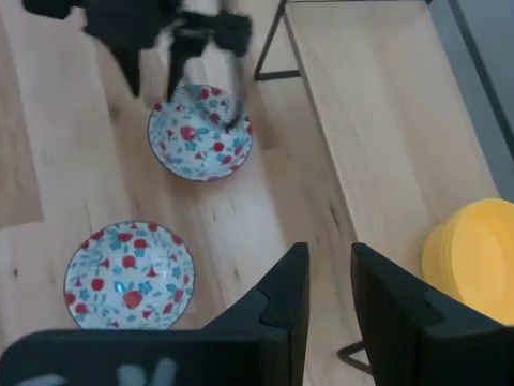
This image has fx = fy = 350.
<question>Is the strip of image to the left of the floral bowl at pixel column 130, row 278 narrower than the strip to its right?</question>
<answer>yes</answer>
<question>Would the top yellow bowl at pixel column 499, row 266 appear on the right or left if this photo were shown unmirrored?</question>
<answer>right</answer>
